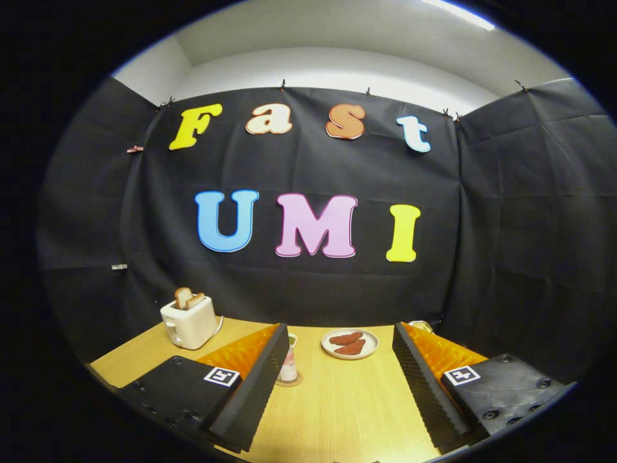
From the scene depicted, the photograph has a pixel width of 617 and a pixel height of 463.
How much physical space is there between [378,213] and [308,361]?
0.75 meters

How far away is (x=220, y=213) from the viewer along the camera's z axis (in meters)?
0.92

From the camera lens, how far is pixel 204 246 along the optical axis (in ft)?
3.02

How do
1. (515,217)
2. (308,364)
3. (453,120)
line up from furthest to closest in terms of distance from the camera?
(453,120) → (515,217) → (308,364)

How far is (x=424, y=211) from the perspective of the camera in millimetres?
916

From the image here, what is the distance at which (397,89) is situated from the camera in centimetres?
100.8

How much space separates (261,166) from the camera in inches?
36.29

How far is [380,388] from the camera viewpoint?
1.225 feet

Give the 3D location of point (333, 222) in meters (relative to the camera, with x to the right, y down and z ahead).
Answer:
(0.109, -0.044, 0.910)

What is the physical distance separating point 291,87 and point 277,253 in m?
1.04

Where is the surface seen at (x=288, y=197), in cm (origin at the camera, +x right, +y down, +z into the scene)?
(-9.2, -17.2, 91.3)

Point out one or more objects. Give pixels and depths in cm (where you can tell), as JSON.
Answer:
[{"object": "round coaster", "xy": [290, 383], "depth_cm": 41.2}, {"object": "wooden table", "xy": [339, 411]}]

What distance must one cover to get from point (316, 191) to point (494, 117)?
3.718 feet

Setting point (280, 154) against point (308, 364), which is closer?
point (308, 364)

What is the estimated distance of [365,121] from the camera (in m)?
0.94

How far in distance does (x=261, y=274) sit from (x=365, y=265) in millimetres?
467

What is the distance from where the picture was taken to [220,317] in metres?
0.83

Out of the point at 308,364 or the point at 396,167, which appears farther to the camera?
the point at 396,167
